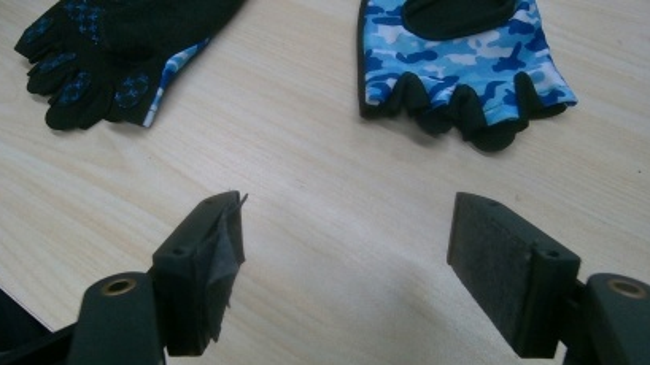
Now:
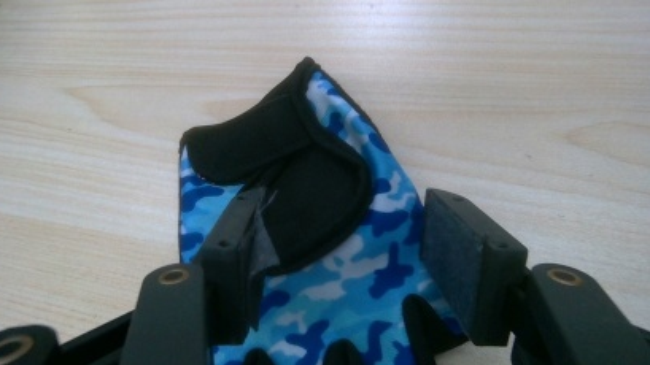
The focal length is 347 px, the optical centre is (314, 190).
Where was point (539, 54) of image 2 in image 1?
out of view
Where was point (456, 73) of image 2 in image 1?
out of view
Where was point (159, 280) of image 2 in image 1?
on the gripper
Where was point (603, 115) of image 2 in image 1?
out of view
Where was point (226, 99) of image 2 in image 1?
out of view
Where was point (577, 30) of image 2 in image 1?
out of view
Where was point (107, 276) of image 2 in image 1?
[309, 31]
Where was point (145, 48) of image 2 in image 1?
out of view
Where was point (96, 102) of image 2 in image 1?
out of view
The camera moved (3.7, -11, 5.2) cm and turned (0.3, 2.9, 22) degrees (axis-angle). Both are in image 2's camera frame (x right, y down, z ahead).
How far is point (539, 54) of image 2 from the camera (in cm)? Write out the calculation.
Match in image 1: out of view, so can't triangulate
Depth ≈ 14.6 cm
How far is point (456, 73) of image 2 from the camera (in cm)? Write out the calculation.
Match in image 1: out of view, so can't triangulate
Depth ≈ 14.8 cm
